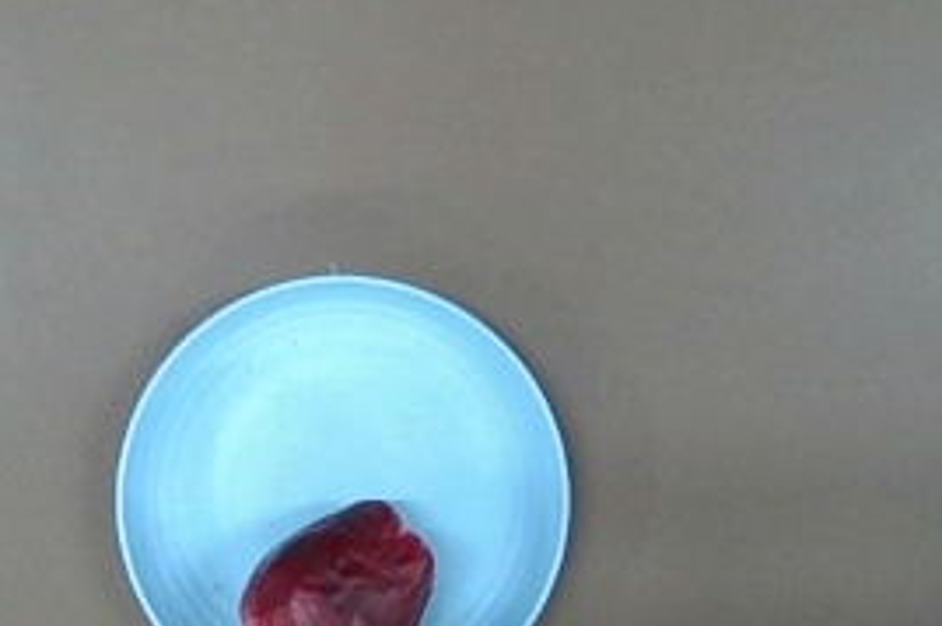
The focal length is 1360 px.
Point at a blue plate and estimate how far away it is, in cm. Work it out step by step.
Position in the image: (414, 393)
Edge pixels: (142, 601), (546, 399)
Apparent size = sqrt((546 - 142)**2 + (601 - 399)**2) = 452 px
Actual size ~ 19.9 cm
Distance from the camera = focal length * actual size / apparent size = 1360 * 19.9 / 452 = 59.9 cm
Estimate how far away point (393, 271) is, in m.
0.62
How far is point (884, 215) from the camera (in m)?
0.61
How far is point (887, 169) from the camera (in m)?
0.61
